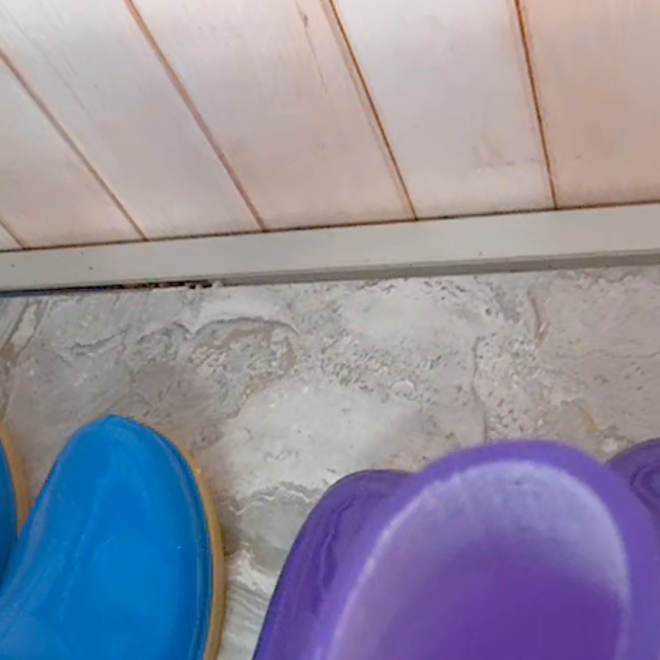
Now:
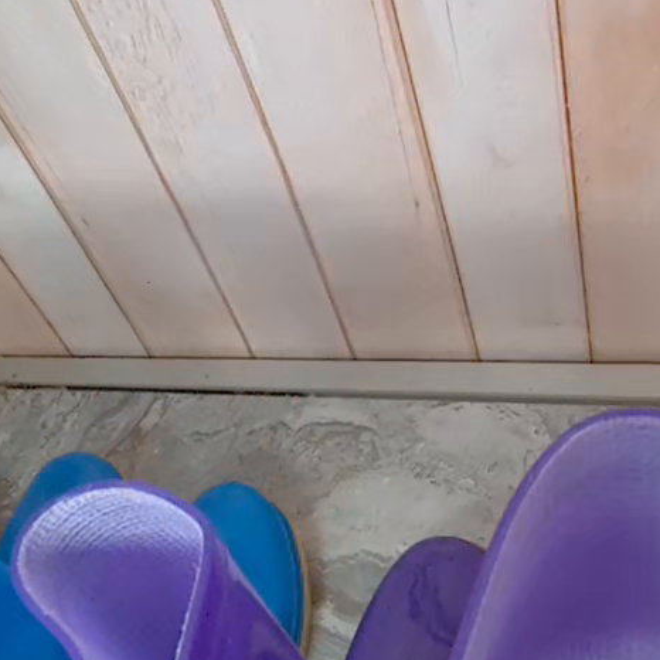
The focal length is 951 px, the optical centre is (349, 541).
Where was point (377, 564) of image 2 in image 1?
[300, 499]
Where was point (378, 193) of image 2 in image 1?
[251, 8]
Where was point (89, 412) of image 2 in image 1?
out of view
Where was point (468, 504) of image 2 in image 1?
[406, 415]
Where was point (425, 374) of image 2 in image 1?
[348, 245]
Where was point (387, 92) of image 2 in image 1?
out of view
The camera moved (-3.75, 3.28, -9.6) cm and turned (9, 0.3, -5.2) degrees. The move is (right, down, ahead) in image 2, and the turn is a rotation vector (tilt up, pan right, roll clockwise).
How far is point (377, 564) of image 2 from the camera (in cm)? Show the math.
Match in image 1: (300, 499)
Lens distortion: small
Corrected for the turn = (300, 499) rotated by (-9, -0.3, 5.2) degrees = (292, 644)
Parallax in x = 292 - 377 = -85 px
Pixels from centre = 292 - 349 = -57 px
Depth = (focal length · move right - pixels from centre · move ahead) / parallax = (951 · (-3.75) - (-57) · (-9.6)) / (-85) = (-3566.25 - 547.2) / (-85) = -4113.45 / (-85) = 48.4 cm
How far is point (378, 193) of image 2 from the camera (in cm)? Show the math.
Match in image 1: (251, 8)
Lens distortion: small, but non-square pixels can throw off triangulation
Estimated depth ≈ 46.2 cm
